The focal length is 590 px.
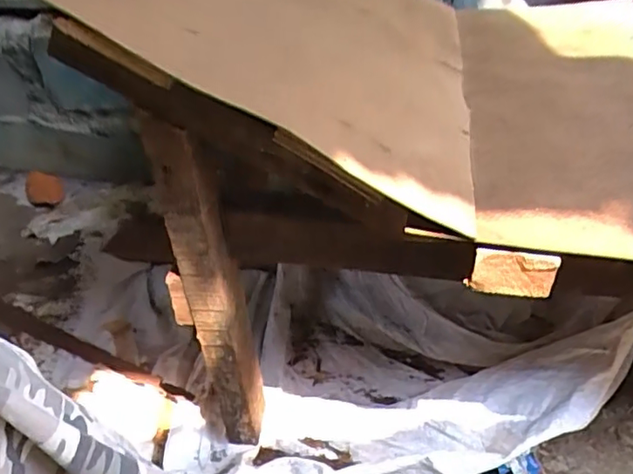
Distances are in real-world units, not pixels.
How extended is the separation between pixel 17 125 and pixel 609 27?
1135 mm

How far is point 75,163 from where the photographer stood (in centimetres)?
127.0

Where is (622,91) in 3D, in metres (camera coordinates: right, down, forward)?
(0.351, -0.167, 0.673)

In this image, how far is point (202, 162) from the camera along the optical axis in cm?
51.7

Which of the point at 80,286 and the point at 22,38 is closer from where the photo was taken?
the point at 80,286

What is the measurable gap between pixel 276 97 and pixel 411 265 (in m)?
0.200

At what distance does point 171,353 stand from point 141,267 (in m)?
0.221

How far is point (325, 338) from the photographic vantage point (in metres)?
0.847

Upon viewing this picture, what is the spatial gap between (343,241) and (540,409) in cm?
33.4

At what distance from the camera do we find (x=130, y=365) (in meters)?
0.846

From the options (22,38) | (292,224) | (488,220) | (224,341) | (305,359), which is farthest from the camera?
(22,38)

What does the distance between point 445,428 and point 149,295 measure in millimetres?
503

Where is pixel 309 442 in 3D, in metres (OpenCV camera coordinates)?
(-0.008, 0.254, 0.726)

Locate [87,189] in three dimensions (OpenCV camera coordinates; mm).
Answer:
(-496, -103, 1273)

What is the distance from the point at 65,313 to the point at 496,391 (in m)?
0.693

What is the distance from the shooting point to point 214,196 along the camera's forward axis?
547 millimetres

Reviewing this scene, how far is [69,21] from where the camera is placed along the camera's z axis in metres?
0.392

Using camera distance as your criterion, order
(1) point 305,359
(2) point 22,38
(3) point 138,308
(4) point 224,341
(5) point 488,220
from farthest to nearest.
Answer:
(2) point 22,38
(3) point 138,308
(1) point 305,359
(4) point 224,341
(5) point 488,220

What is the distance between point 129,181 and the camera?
1249 mm

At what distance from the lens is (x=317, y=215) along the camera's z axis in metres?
0.518

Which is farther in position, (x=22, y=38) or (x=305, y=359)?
(x=22, y=38)

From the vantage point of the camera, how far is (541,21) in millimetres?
870

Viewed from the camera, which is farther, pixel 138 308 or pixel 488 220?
pixel 138 308
